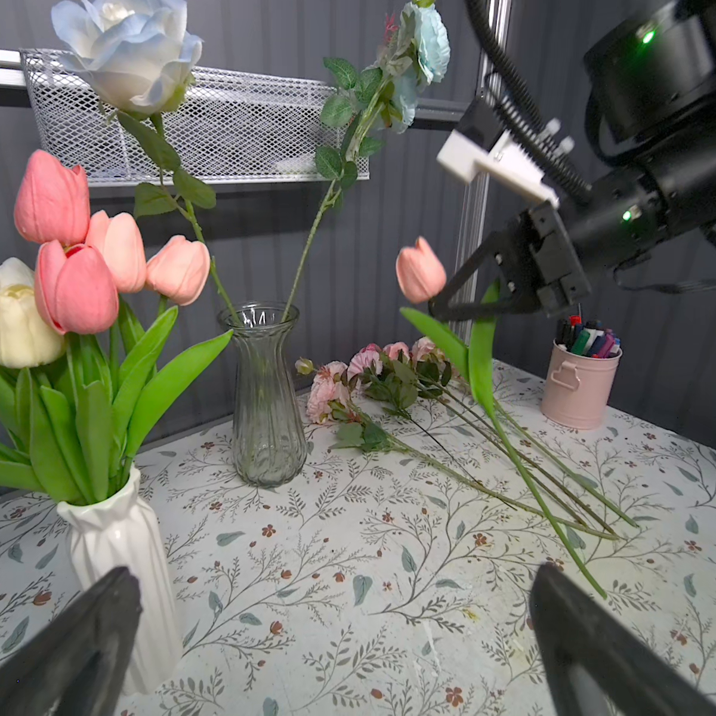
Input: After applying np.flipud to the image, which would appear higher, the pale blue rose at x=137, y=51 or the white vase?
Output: The white vase
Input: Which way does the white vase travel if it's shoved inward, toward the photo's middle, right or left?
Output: Right
